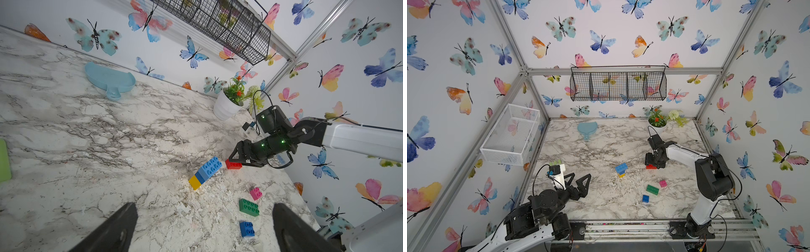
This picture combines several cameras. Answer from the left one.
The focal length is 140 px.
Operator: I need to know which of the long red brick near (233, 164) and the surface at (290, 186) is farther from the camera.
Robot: the surface at (290, 186)
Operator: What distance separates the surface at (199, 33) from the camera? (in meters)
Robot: about 0.615 meters
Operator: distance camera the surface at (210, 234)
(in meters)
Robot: about 0.353 meters
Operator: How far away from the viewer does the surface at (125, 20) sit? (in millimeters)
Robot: about 511 millimeters
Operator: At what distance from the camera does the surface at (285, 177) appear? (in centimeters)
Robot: about 70.0 centimeters
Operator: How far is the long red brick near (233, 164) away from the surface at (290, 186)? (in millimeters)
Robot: about 365 millimeters
